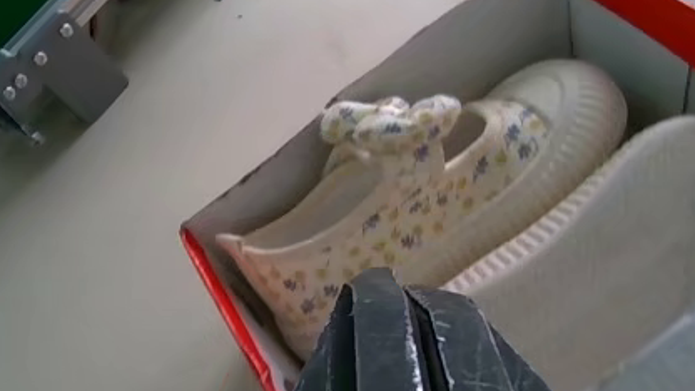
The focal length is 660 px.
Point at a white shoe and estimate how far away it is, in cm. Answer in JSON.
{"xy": [431, 181], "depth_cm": 24.2}
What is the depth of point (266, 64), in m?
0.385
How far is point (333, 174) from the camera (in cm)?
25.4
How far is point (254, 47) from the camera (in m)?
0.394
